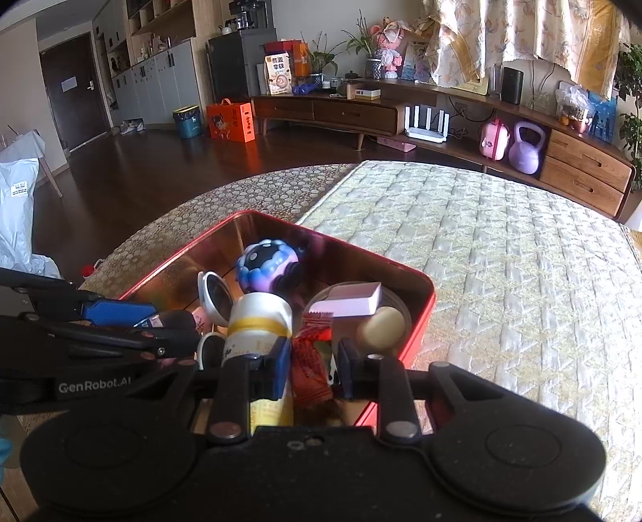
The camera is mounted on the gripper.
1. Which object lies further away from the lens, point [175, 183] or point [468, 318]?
Point [175, 183].
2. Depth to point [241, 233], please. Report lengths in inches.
About 10 in.
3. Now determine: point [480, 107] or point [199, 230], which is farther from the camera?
Point [480, 107].
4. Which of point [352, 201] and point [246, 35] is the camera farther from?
Point [246, 35].
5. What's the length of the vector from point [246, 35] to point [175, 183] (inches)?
About 49 in.
